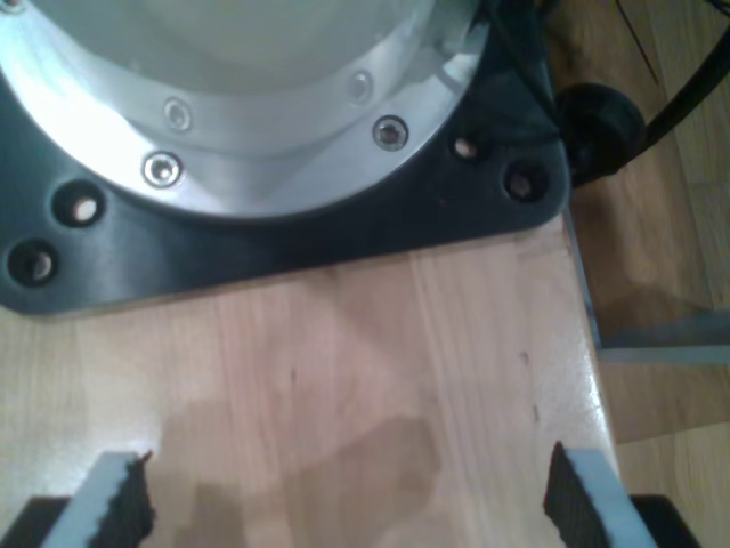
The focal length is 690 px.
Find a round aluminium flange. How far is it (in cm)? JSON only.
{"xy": [267, 96], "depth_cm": 10.5}
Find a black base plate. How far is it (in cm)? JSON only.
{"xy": [143, 251], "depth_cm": 17.3}
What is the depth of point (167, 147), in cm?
13.6
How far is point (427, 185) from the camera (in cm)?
16.9
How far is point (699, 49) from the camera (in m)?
1.033
